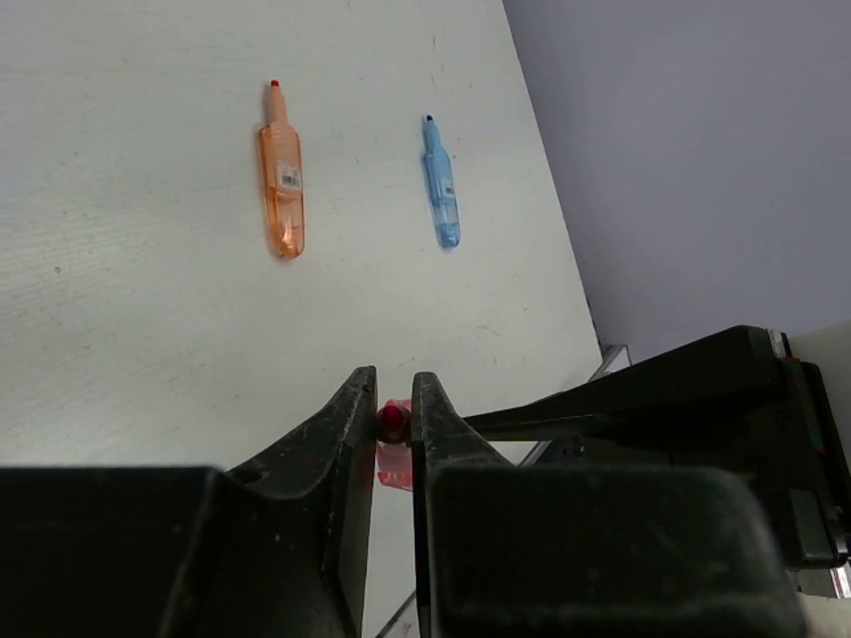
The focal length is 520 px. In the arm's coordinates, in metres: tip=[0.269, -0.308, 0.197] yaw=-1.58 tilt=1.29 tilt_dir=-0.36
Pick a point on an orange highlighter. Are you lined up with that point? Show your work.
Orange highlighter: pixel (279, 138)
Spot straight below the gripper: (142, 412)
Gap right in the picture ≈ 0.053 m
Gap up in the picture ≈ 0.173 m
Picture right, in the arm's axes = (cos(yaw), sin(yaw)) = (cos(-1.58), sin(-1.58)) = (-0.009, -1.000)
Picture up, in the arm's axes = (-sin(yaw), cos(yaw)) = (1.000, -0.009)
Move = gap right × picture right + gap up × picture up = 0.053 × (-0.009, -1.000) + 0.173 × (1.000, -0.009) = (0.173, -0.055) m
Target = tip + move = (0.269, -0.308) + (0.173, -0.055) = (0.442, -0.363) m
Length of the move = √(0.173² + (-0.055)²) = 0.182 m
Lined up (within 0.02 m)? 0.182 ≥ 0.02, so no
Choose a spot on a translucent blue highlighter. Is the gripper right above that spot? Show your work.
Translucent blue highlighter: pixel (439, 166)
Spot straight below the gripper: (142, 412)
Gap right in the picture ≈ 0.209 m
Gap up in the picture ≈ 0.221 m
Picture right, in the arm's axes = (cos(yaw), sin(yaw)) = (cos(-1.58), sin(-1.58)) = (-0.009, -1.000)
Picture up, in the arm's axes = (-sin(yaw), cos(yaw)) = (1.000, -0.009)
Move = gap right × picture right + gap up × picture up = 0.209 × (-0.009, -1.000) + 0.221 × (1.000, -0.009) = (0.219, -0.211) m
Target = tip + move = (0.269, -0.308) + (0.219, -0.211) = (0.488, -0.519) m
Length of the move = √(0.219² + (-0.211)²) = 0.304 m
Lined up (within 0.02 m)? 0.304 ≥ 0.02, so no
